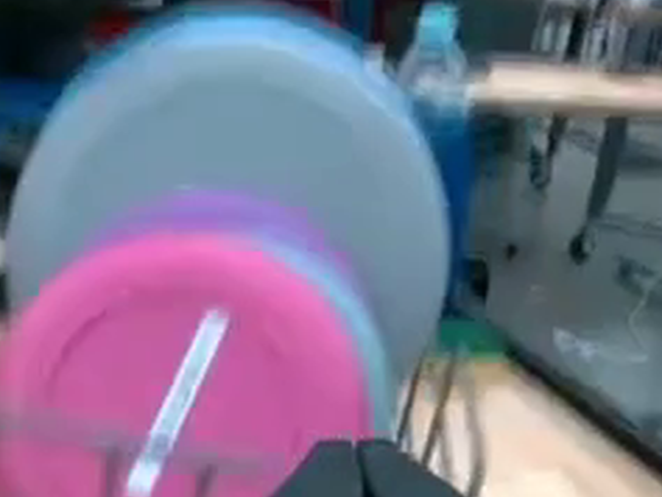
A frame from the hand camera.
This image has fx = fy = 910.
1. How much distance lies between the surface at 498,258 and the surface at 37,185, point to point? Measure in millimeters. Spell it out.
Three thousand one hundred fourteen millimetres.
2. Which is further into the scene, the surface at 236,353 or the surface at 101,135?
The surface at 101,135.
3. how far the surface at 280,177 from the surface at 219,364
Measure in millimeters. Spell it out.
One hundred forty millimetres.
